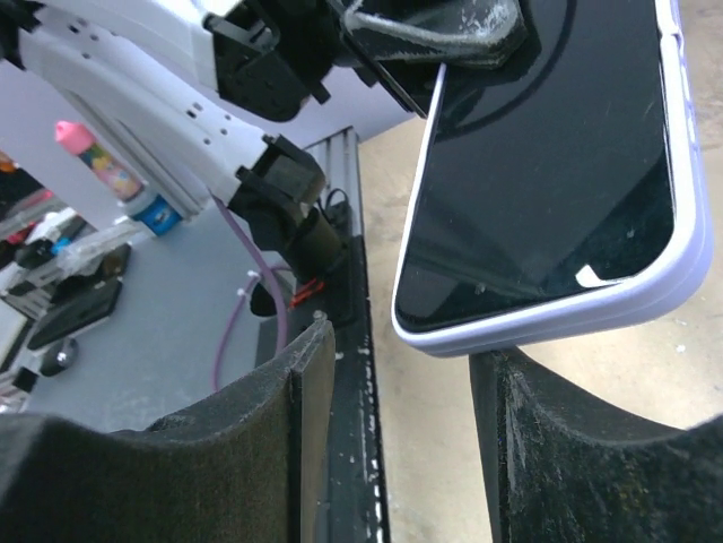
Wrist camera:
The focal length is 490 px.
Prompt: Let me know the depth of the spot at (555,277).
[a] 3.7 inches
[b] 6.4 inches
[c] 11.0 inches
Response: [a]

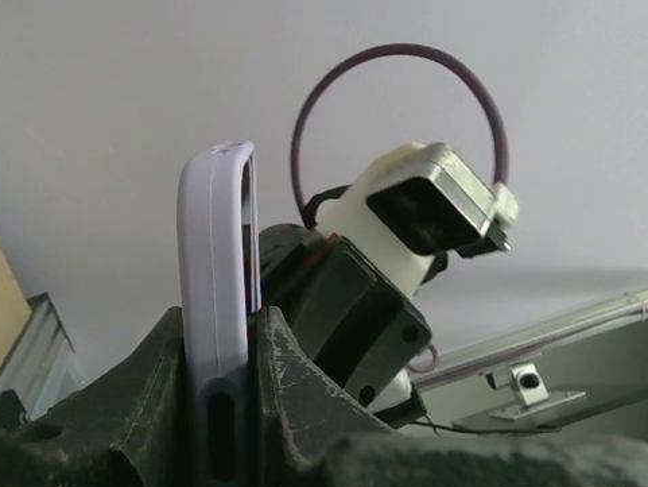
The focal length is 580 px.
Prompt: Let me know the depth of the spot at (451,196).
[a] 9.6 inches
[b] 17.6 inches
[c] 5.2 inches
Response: [a]

